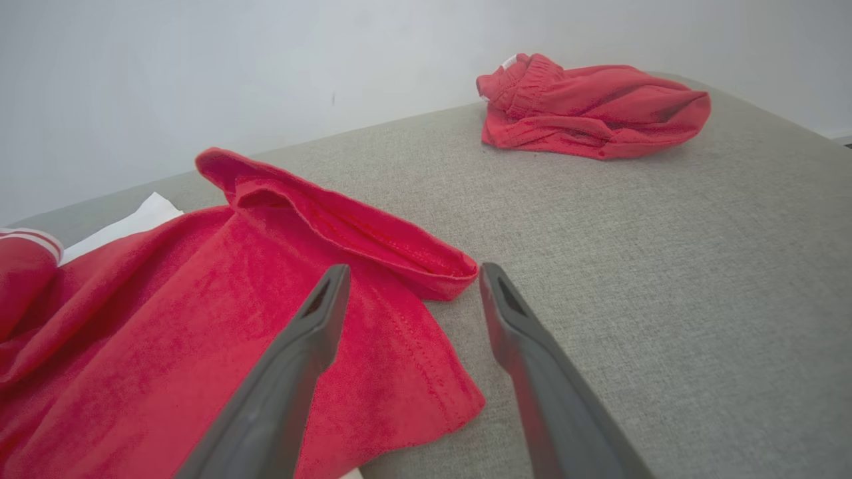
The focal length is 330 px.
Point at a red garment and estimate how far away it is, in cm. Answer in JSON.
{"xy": [604, 112], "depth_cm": 22.0}
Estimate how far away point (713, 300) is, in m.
0.14
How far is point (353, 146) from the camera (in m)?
0.32
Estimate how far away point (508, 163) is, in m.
0.24
